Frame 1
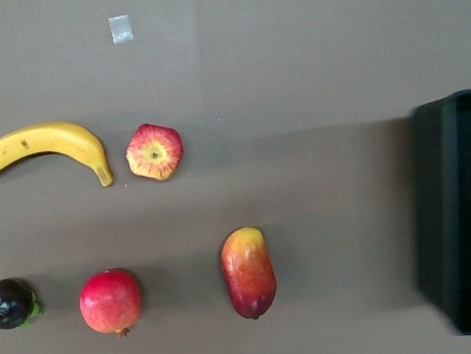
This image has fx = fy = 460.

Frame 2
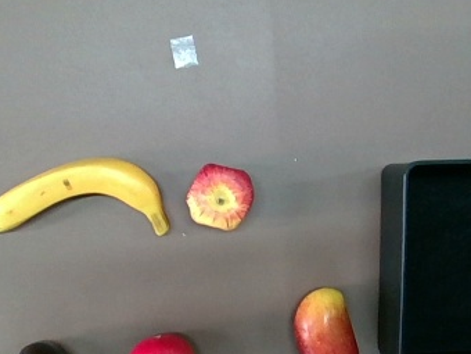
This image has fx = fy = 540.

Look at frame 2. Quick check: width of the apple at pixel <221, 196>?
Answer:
6.2 cm.
